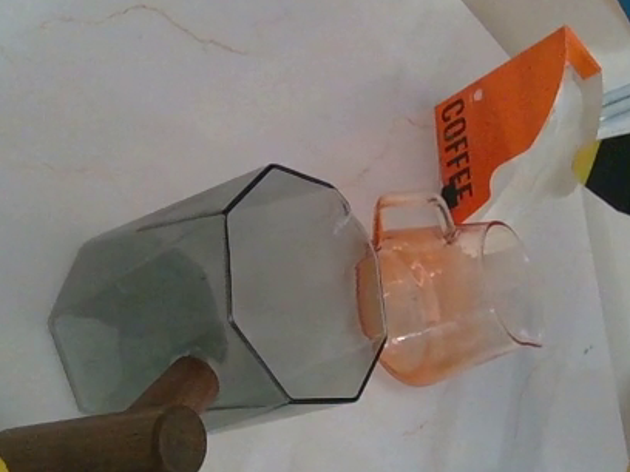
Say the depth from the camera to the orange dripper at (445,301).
34.9 cm.

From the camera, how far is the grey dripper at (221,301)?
17.3 cm.

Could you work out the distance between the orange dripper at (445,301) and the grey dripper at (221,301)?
20.4 cm.

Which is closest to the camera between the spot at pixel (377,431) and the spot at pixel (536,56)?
The spot at pixel (377,431).

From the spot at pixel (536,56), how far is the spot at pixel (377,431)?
31.1 cm.

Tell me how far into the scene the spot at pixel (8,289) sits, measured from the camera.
21.8 cm.

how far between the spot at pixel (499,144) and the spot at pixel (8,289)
37.6 cm.

